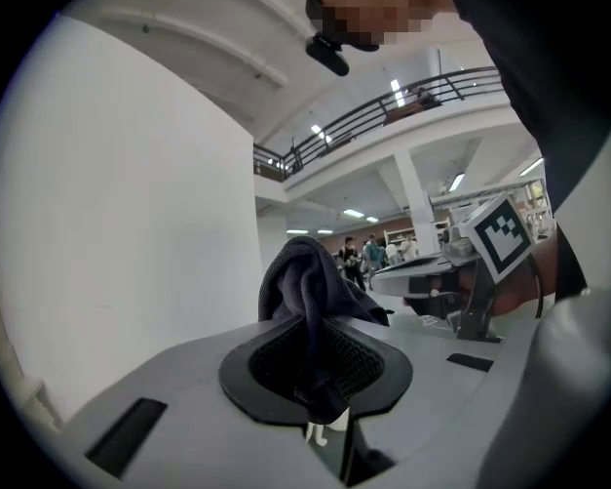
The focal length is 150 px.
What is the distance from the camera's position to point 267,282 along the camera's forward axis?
0.361ft

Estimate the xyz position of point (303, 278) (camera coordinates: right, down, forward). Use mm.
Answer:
(-1, 24, 101)

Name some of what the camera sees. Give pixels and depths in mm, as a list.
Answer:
- cloth (310, 297): 97 mm

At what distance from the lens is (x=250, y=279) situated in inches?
31.01

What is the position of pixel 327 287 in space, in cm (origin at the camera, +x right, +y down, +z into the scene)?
(1.6, 3.0, 10.0)

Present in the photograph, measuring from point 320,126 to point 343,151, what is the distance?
0.605 m

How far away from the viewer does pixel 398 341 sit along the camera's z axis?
0.059m

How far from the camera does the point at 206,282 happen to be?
1.970ft

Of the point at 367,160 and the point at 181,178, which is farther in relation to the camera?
the point at 367,160

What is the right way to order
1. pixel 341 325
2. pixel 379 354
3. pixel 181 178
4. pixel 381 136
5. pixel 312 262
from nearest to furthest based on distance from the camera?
pixel 379 354
pixel 341 325
pixel 312 262
pixel 181 178
pixel 381 136

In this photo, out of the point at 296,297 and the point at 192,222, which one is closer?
the point at 296,297

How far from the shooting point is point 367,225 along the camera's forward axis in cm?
402.5

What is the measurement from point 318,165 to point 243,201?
213.0 centimetres

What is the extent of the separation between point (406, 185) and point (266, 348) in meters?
2.362

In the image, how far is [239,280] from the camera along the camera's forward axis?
0.734 m

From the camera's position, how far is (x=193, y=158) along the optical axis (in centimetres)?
61.7

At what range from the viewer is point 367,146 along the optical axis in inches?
77.97

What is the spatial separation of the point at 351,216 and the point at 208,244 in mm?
3730
